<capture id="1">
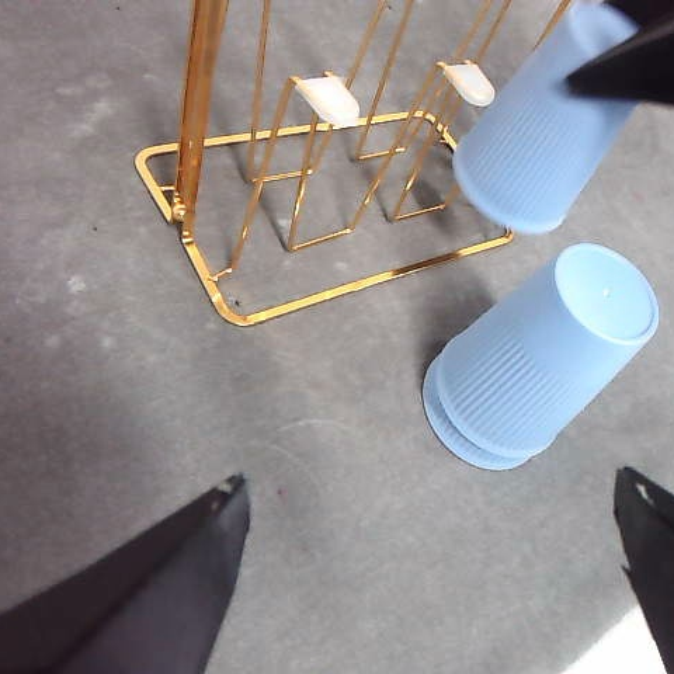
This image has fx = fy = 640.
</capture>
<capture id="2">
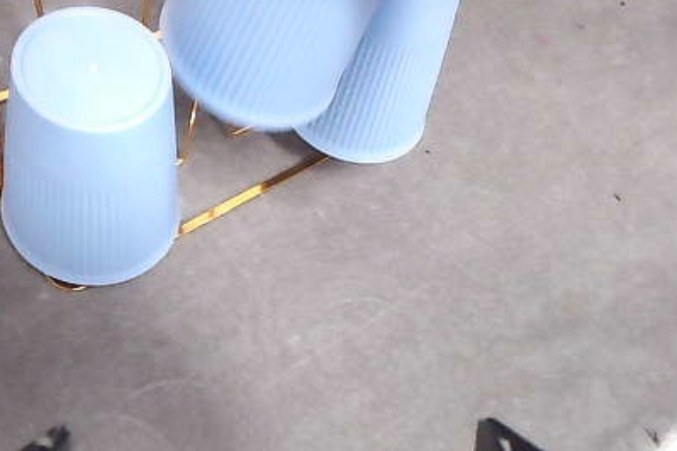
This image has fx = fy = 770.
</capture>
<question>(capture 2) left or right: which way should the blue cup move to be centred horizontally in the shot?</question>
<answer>right</answer>
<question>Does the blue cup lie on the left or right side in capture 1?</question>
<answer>right</answer>
